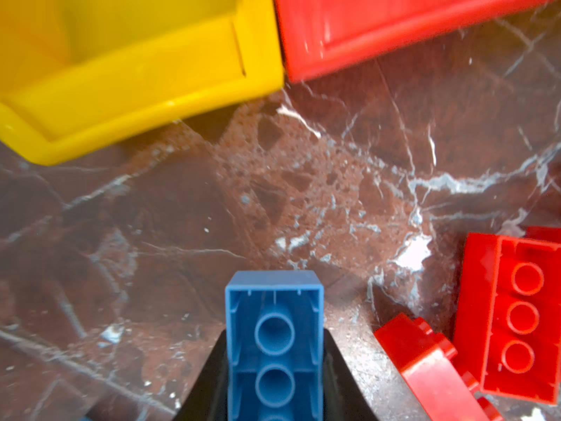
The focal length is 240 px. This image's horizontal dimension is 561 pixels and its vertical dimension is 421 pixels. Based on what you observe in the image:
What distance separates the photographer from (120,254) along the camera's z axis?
0.133 meters

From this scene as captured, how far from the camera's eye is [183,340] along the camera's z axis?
5.17 inches

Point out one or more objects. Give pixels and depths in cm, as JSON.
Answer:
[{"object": "blue studded plastic brick", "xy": [275, 320], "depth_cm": 8.5}]

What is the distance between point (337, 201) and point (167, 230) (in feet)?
0.314

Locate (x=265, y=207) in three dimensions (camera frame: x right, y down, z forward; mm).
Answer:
(-9, -2, 130)

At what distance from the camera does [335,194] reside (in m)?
0.129

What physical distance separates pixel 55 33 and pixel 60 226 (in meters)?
0.098

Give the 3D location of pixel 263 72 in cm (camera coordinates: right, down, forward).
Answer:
(-0.7, -5.3, 9.6)

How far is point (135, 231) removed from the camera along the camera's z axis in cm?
13.2

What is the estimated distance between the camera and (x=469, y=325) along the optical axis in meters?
0.113

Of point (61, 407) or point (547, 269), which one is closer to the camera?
point (547, 269)

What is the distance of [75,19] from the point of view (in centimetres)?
13.0

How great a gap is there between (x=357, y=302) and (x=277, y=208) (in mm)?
64

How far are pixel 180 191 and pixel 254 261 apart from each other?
2.18 inches

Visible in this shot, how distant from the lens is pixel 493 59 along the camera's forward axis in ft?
0.414

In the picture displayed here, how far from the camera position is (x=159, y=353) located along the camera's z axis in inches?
5.19

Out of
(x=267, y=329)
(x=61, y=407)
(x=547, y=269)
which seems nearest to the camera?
(x=267, y=329)

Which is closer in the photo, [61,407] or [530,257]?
[530,257]
